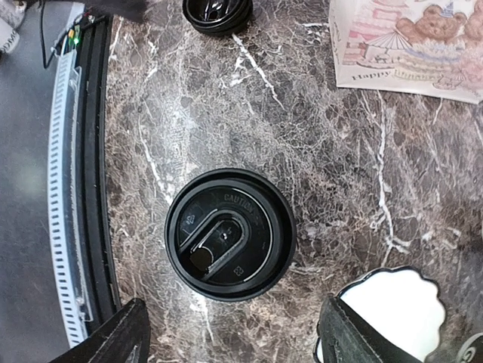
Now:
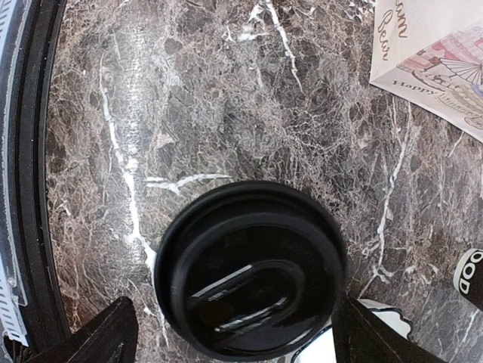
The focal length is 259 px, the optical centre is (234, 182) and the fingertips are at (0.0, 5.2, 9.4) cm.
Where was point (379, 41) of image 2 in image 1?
[334, 51]
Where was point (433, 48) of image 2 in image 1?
[352, 37]
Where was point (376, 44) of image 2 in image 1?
[334, 55]
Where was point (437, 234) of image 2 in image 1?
[445, 196]
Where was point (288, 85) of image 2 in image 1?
[272, 107]
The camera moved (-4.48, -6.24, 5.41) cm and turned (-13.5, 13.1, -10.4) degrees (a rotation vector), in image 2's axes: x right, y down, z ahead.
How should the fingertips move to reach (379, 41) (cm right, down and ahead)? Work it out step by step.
Match in image 1: (334, 51)
Lens distortion: too large to triangulate
Depth ≈ 19.0 cm
Right of the camera ≈ 13.6 cm
Down from the camera ≈ -13.1 cm
Offset = (right, down, depth) - fingertips = (13.6, -13.1, 19.0) - (0.0, 5.2, 9.4) = (13.6, -18.3, 9.6) cm
Would closing now pinch that exact spot? no
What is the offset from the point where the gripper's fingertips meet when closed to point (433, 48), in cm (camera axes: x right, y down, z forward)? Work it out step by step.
Match in image 1: (352, 37)
Lens distortion: too large to triangulate
Depth ≈ 11.9 cm
Right of the camera ≈ 13.1 cm
Down from the camera ≈ -8.7 cm
Offset = (right, down, depth) - fingertips = (13.1, -8.7, 11.9) - (0.0, 5.2, 9.4) = (13.1, -13.9, 2.5) cm
Would closing now pinch that exact spot? no
